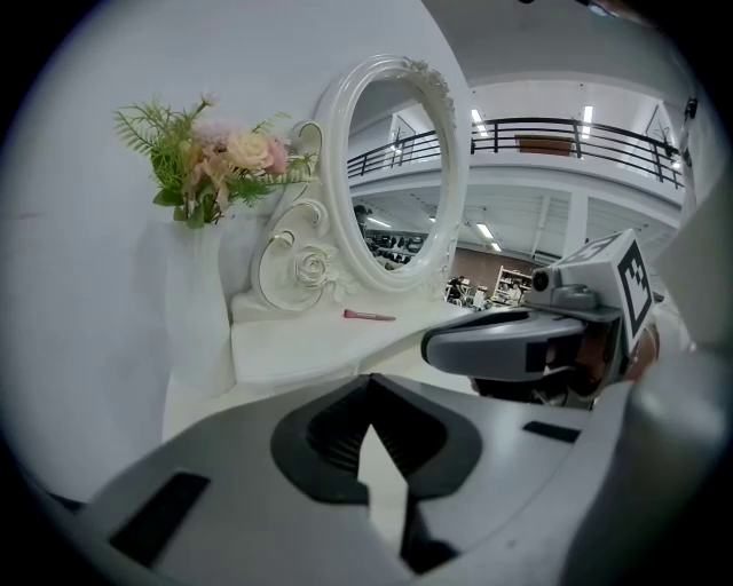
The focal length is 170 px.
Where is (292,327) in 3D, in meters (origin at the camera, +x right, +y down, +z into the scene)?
(-0.122, 0.057, 0.268)

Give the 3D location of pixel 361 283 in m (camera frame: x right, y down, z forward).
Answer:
(-0.012, -0.022, 0.375)

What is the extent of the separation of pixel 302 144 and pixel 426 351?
1.040ft

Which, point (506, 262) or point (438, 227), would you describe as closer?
point (438, 227)

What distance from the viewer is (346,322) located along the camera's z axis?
13.07 inches

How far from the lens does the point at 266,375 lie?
6.12 inches

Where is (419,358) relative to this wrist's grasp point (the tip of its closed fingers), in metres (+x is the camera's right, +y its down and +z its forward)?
(0.129, 0.116, 0.309)

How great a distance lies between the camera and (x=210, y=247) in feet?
0.53

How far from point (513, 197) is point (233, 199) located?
3543 mm

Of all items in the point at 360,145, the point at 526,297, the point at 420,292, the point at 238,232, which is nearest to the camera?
the point at 526,297

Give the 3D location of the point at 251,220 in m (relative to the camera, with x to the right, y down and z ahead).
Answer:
(-0.182, -0.115, 0.231)

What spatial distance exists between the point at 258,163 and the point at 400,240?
3.90 metres

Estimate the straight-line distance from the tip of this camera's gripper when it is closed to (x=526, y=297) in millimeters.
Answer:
146

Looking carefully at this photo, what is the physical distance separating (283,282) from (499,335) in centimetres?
28.1

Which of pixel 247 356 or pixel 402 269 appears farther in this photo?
pixel 402 269

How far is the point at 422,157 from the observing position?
302.3 cm

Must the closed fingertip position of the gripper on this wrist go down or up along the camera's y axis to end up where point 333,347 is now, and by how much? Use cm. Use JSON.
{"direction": "down", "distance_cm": 2.5}

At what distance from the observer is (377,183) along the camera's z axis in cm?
346.4

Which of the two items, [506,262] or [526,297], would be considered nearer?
[526,297]

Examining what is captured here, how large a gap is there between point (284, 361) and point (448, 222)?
2.161 feet

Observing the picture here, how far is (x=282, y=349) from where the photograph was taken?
0.681 feet

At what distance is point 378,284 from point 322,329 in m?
0.17

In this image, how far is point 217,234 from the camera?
0.17 m

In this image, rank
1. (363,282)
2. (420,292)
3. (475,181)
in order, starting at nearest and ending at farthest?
(363,282) → (420,292) → (475,181)

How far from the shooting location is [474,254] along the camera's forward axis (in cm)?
441.1

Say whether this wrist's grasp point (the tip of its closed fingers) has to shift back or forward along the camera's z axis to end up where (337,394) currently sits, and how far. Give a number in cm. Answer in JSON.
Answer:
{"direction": "back", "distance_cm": 2.4}

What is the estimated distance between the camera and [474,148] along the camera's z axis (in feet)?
7.00
